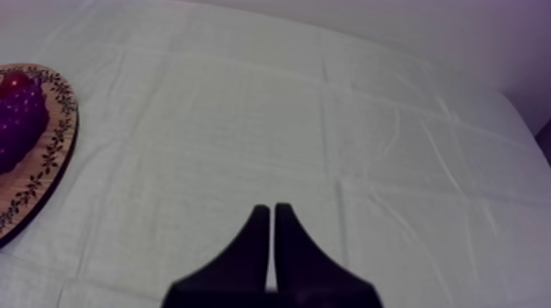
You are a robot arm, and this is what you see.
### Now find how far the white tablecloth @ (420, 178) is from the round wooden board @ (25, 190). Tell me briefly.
I get 46.0 centimeters.

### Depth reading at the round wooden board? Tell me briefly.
24.0 centimeters or so.

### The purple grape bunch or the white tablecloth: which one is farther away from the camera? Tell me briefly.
It's the white tablecloth.

